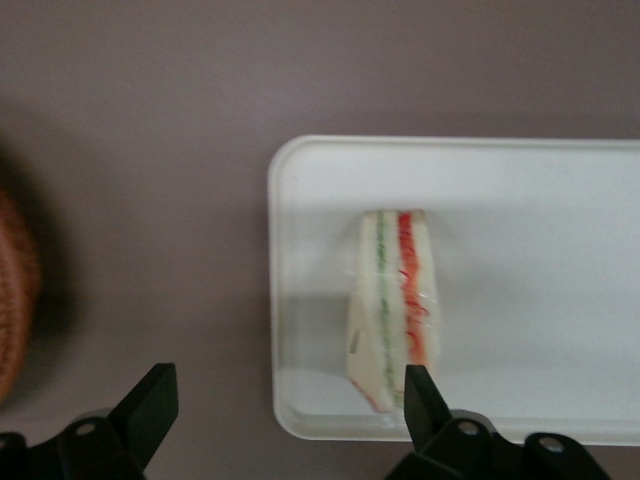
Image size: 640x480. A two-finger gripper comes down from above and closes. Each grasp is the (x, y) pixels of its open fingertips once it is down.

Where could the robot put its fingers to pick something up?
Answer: [[345, 303], [448, 309]]

